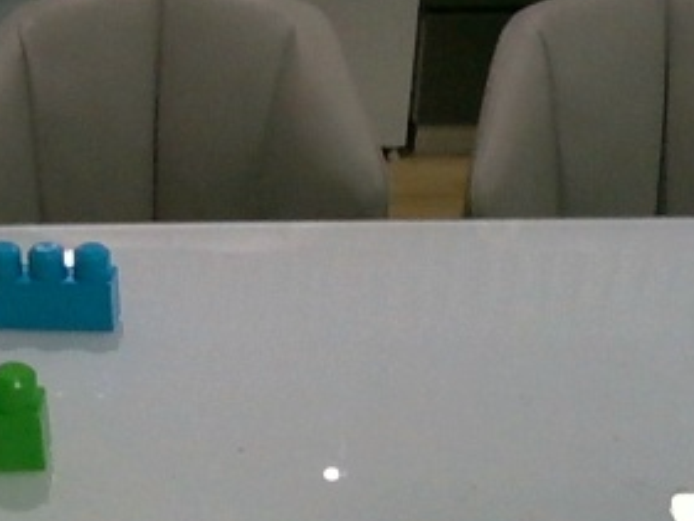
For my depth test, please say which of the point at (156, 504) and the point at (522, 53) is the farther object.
point at (522, 53)
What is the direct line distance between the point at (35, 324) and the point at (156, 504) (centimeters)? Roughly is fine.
22
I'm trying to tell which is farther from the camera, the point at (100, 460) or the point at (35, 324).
point at (35, 324)
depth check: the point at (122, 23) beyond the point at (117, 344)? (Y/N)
Y.
